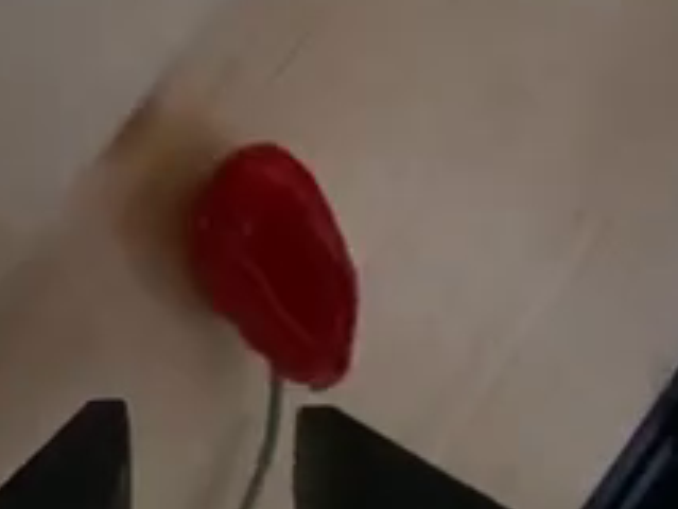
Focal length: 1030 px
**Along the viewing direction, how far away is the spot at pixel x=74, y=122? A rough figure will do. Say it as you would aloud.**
One hundred ten millimetres.

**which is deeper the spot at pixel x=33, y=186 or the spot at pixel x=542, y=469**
The spot at pixel x=542, y=469.

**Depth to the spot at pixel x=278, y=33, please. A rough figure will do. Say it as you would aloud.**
One hundred twenty-nine millimetres.

